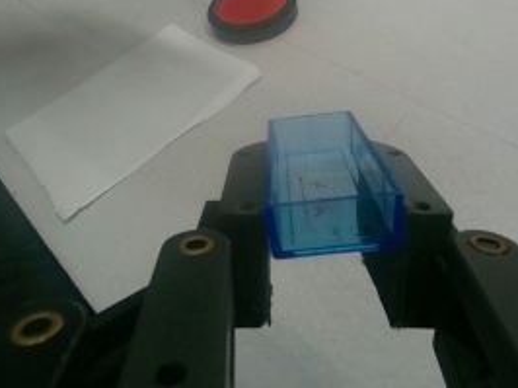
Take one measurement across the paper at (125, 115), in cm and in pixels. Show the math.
Actual size ≈ 14.6 cm
Edge pixels: (38, 174), (221, 52)
Size in the image = √((221 - 38)² + (174 - 52)²) = 220 px
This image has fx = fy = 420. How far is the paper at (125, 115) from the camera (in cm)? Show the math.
Depth = focal length × actual size / size in the image = 420 × 14.6 / 220 = 27.9 cm
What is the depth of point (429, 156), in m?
0.223
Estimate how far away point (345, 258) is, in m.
0.198
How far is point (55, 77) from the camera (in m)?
0.326
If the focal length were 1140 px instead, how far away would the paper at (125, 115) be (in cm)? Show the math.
Depth = focal length × actual size / size in the image = 1140 × 14.6 / 220 = 75.7 cm
